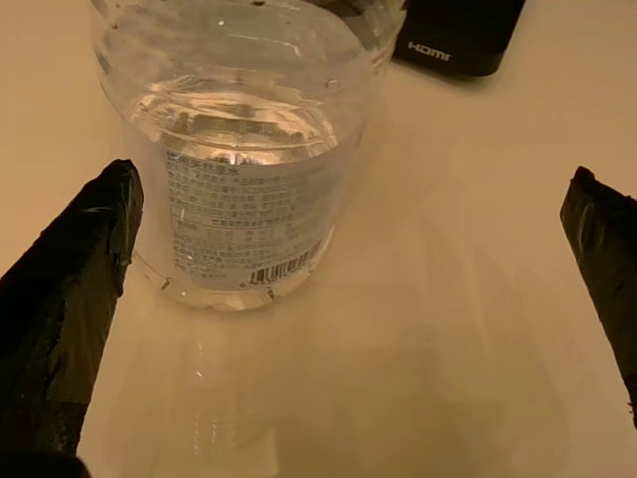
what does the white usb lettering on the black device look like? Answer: the lettering says hdmi, not usb
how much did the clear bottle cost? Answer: i can't tell the price of the bottle from a photo.
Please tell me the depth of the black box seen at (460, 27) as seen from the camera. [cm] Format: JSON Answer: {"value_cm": 26.4}
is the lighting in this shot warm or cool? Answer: warm and yellowish
